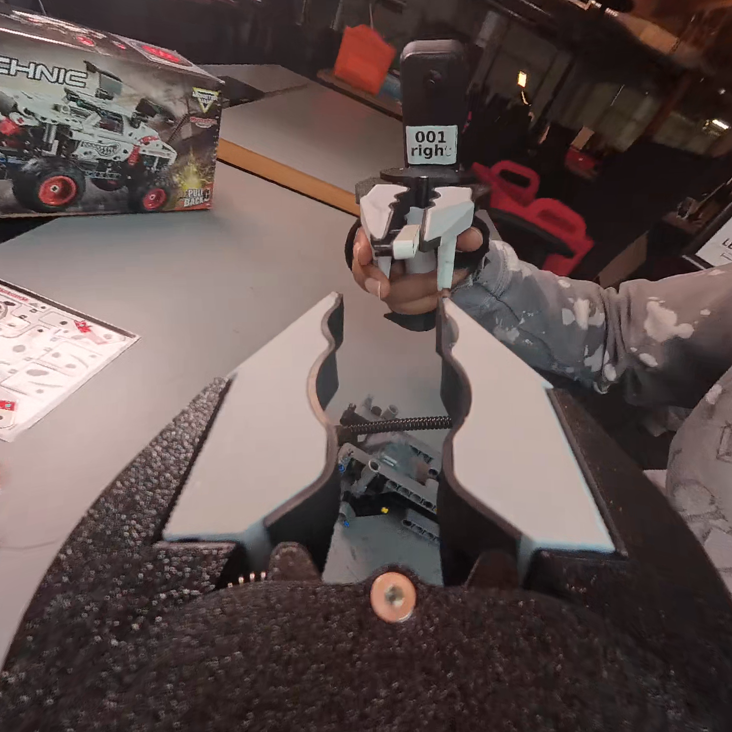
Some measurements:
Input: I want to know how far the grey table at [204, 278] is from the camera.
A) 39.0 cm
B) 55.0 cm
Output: A)
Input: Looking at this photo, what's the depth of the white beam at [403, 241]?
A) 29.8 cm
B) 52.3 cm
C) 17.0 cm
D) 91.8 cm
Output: C)
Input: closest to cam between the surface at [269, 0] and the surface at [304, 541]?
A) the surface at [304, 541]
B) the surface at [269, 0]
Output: A)
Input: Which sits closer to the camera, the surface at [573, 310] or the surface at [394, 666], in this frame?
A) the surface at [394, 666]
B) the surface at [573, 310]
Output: A)
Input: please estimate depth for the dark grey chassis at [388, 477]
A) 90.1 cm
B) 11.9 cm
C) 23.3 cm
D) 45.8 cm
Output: C)
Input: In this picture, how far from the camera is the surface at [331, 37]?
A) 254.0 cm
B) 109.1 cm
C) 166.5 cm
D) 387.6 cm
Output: D)
